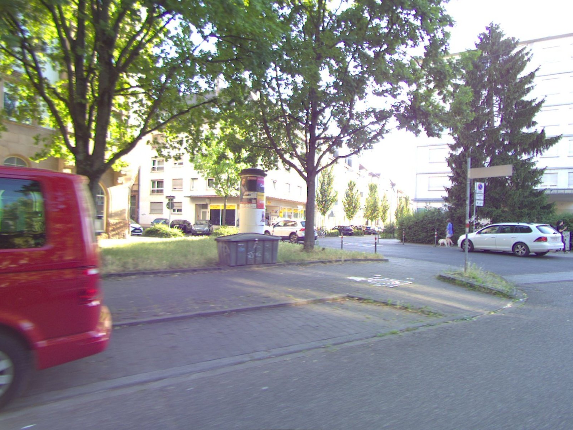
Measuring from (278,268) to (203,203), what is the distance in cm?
3441

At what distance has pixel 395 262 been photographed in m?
11.5

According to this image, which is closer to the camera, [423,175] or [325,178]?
[423,175]

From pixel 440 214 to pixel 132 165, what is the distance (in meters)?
20.9

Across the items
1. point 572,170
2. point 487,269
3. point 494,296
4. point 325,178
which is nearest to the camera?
point 494,296

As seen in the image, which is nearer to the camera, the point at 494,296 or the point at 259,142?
the point at 494,296

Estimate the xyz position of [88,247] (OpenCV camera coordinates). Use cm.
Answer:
(-178, 28, 317)

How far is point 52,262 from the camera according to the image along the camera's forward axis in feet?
9.57

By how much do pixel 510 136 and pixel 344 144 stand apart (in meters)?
13.1

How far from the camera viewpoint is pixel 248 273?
888 cm

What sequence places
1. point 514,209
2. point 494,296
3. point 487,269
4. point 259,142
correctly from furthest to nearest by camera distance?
point 514,209 → point 259,142 → point 487,269 → point 494,296

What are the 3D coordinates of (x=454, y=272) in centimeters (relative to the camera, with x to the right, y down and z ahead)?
(430, 140, 902)

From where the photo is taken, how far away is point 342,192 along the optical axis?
67.0 m

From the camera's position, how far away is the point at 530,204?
836 inches

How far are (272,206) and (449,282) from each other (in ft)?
115

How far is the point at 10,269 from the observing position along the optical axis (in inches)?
109

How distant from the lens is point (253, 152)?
17801 mm

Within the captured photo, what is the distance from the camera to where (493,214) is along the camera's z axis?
71.3ft

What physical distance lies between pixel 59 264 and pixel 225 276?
18.2 feet

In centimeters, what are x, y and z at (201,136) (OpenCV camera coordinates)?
(-371, -327, 1535)

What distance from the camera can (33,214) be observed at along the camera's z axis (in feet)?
9.47

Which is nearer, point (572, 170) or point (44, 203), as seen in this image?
point (44, 203)

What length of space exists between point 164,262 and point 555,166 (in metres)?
38.1
